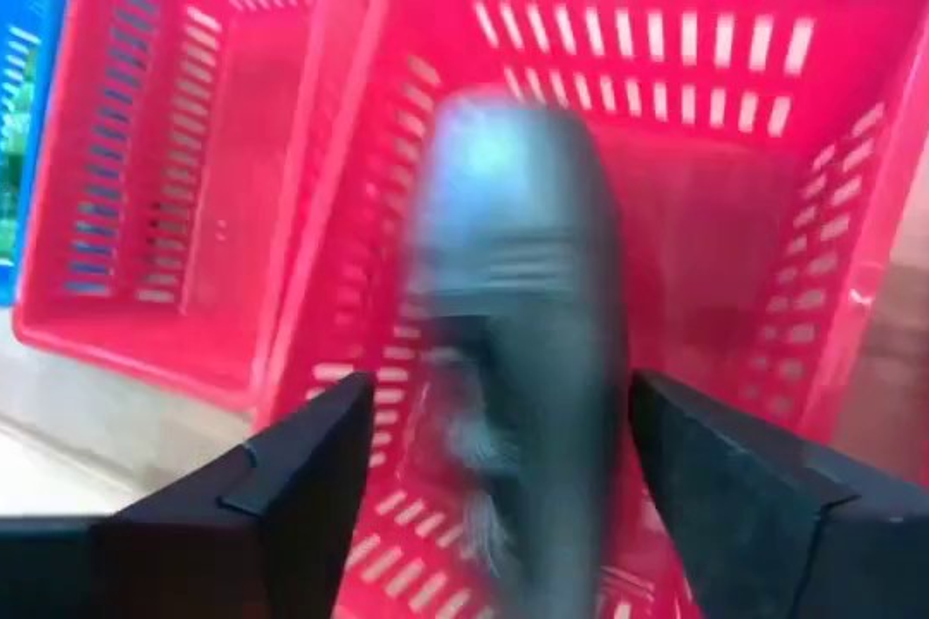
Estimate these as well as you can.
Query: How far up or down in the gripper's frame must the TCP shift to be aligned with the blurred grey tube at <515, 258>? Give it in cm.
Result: 2.5 centimetres up
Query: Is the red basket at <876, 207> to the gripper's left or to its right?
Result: right
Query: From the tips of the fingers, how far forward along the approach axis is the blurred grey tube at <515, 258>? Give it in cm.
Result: 1.5 centimetres
